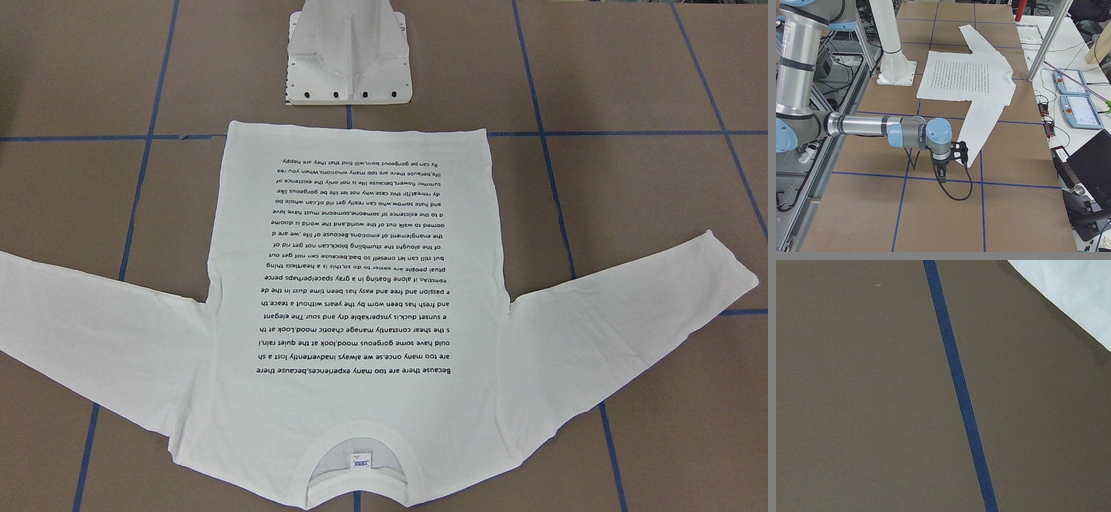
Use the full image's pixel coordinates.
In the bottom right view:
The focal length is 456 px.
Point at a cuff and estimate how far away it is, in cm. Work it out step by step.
Position in the image: (1066, 289)
Opposite edges: (1053, 302), (1071, 281)
Size in the image = √((1071 - 1053)² + (302 - 281)²) = 28 px
Physical size ≈ 2.2 cm
Distance from the camera = focal length × physical size / size in the image = 456 × 2.2 / 28 = 35.8 cm
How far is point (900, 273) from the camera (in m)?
0.380
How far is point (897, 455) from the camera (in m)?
0.376
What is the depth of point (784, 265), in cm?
38.4
